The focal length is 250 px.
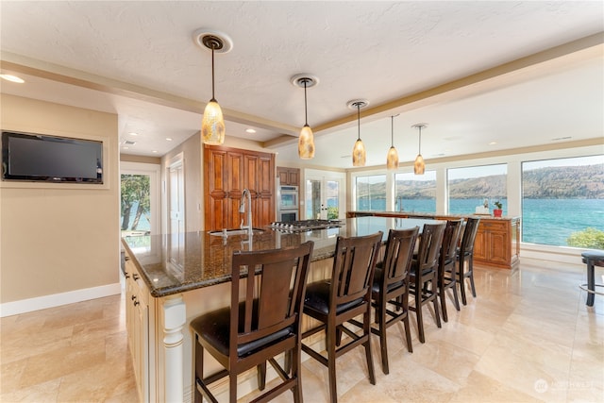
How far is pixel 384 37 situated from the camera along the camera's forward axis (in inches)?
66.9

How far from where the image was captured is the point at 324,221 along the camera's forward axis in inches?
128

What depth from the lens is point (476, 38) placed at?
5.62 ft

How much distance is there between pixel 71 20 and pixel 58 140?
6.68 ft

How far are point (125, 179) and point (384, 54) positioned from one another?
627cm

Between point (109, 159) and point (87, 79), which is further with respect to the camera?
point (109, 159)

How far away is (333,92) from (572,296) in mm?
3779

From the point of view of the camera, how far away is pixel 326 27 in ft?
5.28

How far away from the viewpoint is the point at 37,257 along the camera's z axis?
2.84 meters

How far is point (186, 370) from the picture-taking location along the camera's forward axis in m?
1.36

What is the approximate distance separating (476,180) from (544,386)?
5.60 meters

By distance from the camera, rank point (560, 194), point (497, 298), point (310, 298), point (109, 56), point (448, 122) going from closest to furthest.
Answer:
point (310, 298) → point (109, 56) → point (497, 298) → point (448, 122) → point (560, 194)

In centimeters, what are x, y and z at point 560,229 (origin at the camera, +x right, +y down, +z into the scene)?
(517, 57, 503)

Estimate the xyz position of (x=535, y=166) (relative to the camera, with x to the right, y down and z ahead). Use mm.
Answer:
(4877, -729, 5242)

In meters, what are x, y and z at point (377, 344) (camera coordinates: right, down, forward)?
(0.64, 1.20, 2.10)

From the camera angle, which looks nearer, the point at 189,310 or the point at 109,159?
the point at 189,310

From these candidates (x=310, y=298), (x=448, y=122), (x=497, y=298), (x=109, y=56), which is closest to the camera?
(x=310, y=298)

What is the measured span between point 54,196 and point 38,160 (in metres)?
0.42

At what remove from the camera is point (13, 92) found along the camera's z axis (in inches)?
102

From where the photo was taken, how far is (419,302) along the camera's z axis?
2139 millimetres

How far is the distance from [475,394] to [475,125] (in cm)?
357

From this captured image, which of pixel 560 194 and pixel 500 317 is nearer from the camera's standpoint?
pixel 500 317

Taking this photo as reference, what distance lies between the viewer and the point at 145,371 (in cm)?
128
